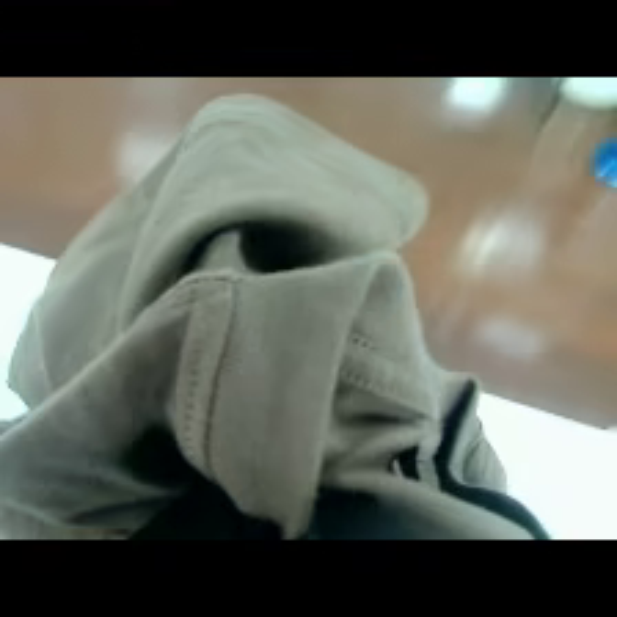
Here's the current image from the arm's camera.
Query: Estimate the true distance between pixel (574, 213) and pixel (436, 141). A rough figure will do.
Result: Around 16 cm.
Query: Can you tell if pixel (574, 213) is more than 130 cm away from the camera?
Result: No.
Query: What's the depth to pixel (92, 128)? A rough figure will do.
Result: Around 65 cm.
Query: From where this photo was taken, how far away is pixel (433, 117)? A rough figure will do.
Result: Around 68 cm.
Query: need distance pixel (92, 128) to pixel (86, 147)
A rough figure will do.
Result: Around 2 cm.
Query: Is the gap between the camera and pixel (86, 147) smaller than 50 cm?
Result: No.
Query: Depth of pixel (447, 133) from the viewer? A rough figure will do.
Result: Around 68 cm.
